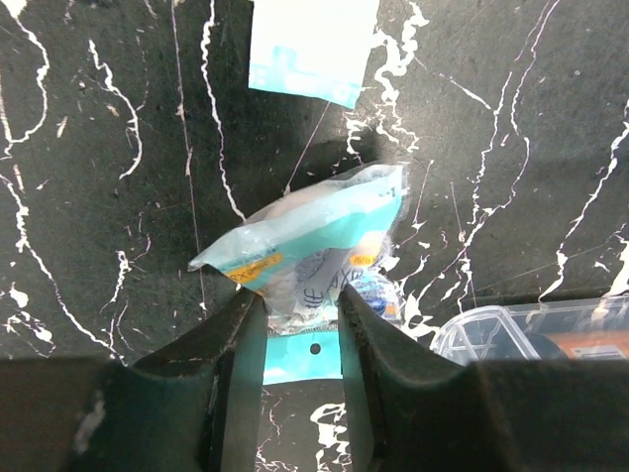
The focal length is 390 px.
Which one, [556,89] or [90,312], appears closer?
[556,89]

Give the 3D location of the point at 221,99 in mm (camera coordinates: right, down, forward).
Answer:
(-27, -40, 113)

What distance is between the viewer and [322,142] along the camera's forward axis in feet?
0.408

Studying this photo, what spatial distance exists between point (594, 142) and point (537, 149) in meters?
0.021

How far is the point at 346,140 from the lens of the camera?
125mm

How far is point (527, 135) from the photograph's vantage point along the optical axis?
0.432 feet

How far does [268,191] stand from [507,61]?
0.084 m

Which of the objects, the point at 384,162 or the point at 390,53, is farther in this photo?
the point at 384,162

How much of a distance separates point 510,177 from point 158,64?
122mm

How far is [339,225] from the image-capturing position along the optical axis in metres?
0.117

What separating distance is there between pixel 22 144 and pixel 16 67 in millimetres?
22

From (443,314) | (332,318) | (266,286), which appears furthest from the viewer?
(443,314)

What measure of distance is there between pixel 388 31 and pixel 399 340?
8.2cm

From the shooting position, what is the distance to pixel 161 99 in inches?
4.35

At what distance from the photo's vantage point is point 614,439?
0.099 feet

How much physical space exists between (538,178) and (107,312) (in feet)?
0.576

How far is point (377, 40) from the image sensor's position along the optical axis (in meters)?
0.108

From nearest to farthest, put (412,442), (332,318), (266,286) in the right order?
(412,442) → (266,286) → (332,318)

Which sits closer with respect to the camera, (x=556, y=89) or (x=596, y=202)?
(x=556, y=89)

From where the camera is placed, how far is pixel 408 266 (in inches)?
6.35

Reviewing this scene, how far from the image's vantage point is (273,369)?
0.534 ft

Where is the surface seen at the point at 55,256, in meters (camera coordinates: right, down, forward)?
(-0.094, 0.007, 0.138)

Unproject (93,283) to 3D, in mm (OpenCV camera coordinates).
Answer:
(-85, 18, 147)
